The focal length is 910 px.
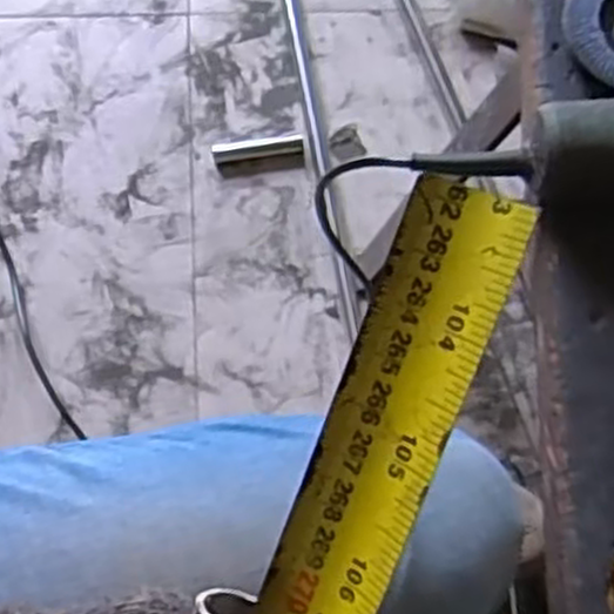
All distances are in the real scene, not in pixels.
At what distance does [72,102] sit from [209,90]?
0.489 ft

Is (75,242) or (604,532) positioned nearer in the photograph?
(604,532)

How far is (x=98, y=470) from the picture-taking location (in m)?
0.371

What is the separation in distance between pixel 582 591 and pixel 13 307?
63.6cm

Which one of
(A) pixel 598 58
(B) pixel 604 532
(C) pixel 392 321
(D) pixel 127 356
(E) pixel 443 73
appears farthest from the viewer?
(E) pixel 443 73

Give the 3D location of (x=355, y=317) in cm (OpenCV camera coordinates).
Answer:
(4.8, 1.2, 94.0)

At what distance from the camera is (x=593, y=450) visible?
0.518 meters

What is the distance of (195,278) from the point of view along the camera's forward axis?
0.947m

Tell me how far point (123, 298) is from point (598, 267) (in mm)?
525

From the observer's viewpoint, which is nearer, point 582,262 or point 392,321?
point 392,321

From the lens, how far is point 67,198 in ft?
3.145

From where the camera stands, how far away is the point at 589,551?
0.498m

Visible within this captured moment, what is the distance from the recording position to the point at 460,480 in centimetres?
38.7

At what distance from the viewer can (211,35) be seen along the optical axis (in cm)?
102.9

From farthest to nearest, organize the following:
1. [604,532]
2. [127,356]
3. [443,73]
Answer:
[443,73] → [127,356] → [604,532]

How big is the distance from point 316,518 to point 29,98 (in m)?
0.909

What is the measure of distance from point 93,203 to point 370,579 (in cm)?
84.0

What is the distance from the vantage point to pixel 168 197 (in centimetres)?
96.9

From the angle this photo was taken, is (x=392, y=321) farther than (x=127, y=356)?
No

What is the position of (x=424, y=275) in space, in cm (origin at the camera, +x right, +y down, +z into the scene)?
(2.1, -0.6, 16.8)

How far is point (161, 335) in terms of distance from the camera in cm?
92.5

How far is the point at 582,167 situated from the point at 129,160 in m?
0.572

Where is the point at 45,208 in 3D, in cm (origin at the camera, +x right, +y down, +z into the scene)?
(-27.5, -10.3, 95.3)
